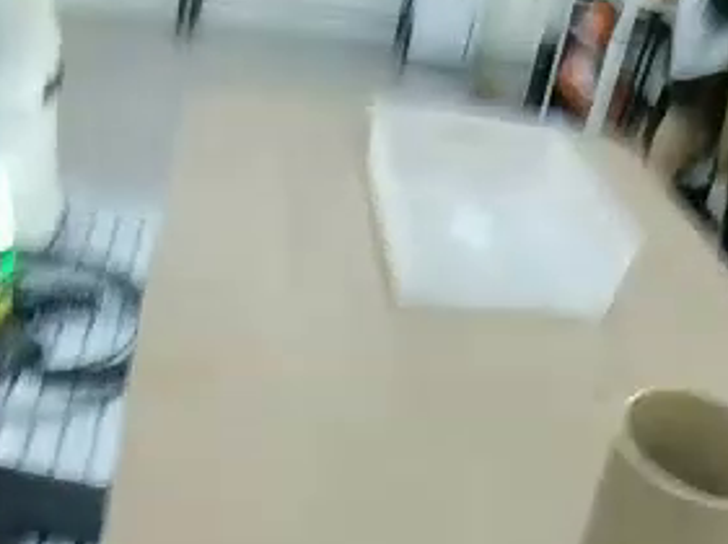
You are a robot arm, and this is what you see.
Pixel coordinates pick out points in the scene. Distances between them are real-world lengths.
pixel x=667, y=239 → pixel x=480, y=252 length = 0.24 m.
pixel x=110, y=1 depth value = 4.19 m.
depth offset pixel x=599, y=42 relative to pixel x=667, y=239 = 2.46 m.
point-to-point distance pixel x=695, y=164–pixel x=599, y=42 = 0.69 m.
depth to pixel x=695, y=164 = 3.04 m.
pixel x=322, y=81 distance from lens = 3.84 m.
